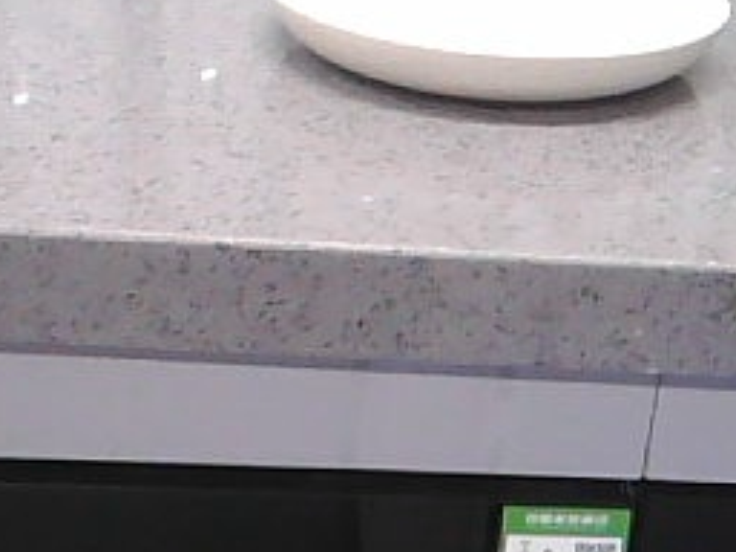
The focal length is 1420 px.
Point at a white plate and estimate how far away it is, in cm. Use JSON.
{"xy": [461, 12], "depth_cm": 63.7}
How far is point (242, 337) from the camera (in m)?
0.440
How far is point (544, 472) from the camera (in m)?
0.479
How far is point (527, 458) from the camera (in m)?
0.476
